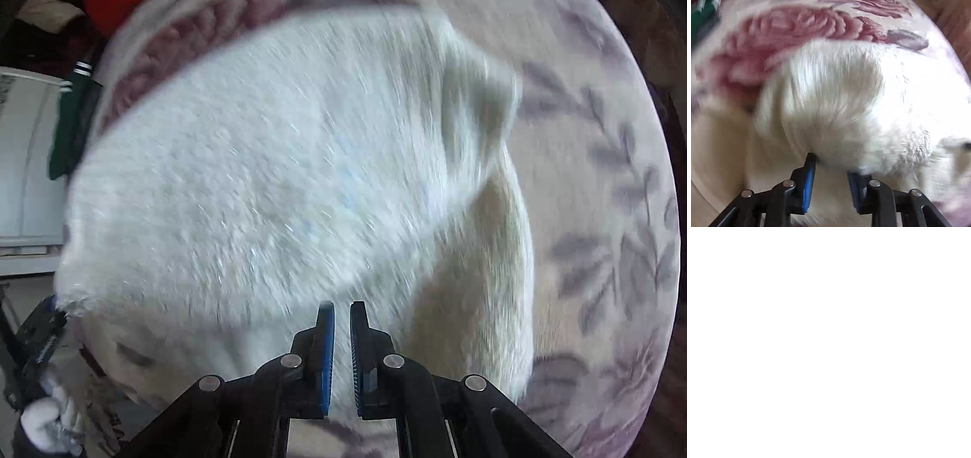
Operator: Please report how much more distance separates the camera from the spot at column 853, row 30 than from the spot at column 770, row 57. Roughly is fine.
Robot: Just about 92 mm.
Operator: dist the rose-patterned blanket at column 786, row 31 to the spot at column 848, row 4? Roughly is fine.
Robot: Roughly 311 mm.
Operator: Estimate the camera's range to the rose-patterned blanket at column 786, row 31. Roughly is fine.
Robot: Its depth is about 330 mm.
